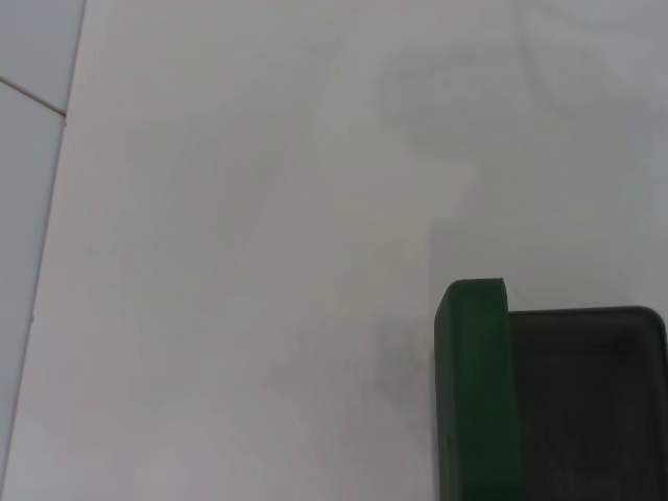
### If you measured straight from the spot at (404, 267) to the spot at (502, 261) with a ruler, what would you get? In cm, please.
4.6

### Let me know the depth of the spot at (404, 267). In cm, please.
30.8

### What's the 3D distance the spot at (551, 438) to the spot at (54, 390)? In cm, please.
28.4

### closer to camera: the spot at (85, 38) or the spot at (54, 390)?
spot at (54, 390)

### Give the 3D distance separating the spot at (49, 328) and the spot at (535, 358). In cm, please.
29.2

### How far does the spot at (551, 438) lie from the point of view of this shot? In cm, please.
25.8

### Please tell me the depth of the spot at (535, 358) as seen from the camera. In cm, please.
26.8

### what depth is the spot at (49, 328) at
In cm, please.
40.0

